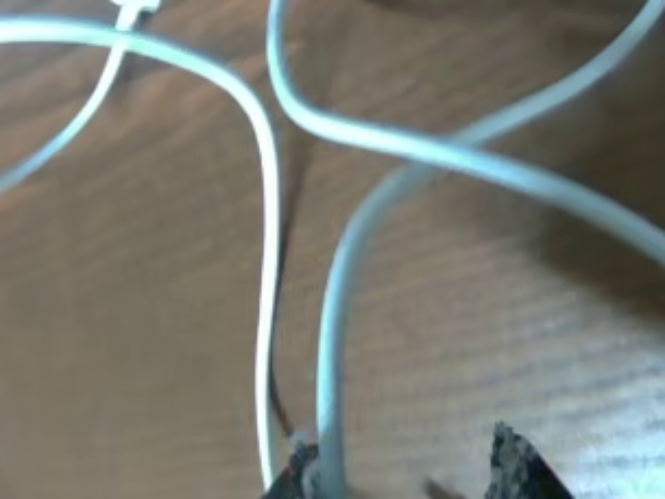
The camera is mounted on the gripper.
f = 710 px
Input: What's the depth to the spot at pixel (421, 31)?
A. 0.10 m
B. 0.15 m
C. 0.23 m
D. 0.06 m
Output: B.
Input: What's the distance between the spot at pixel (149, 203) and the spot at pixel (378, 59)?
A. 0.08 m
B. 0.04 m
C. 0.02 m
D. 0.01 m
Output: A.
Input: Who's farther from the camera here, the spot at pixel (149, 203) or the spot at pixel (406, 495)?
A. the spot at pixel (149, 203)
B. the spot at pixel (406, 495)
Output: A.
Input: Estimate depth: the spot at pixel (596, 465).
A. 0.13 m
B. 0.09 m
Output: A.
